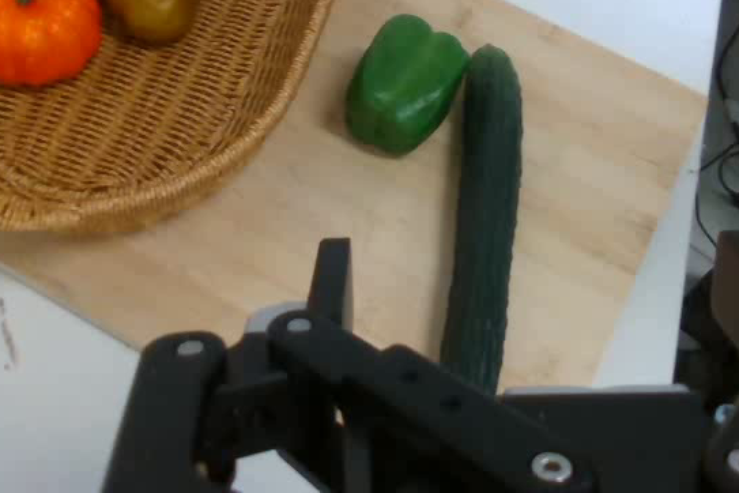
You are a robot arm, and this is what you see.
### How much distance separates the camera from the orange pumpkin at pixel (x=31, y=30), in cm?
50.3 centimetres.

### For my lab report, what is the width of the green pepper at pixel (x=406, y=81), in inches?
2.5 inches.

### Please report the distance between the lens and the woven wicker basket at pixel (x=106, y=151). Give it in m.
0.524 metres.

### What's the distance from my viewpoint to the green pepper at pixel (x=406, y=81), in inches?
20.5 inches.

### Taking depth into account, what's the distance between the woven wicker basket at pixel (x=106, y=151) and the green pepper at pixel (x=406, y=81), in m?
0.195 metres.

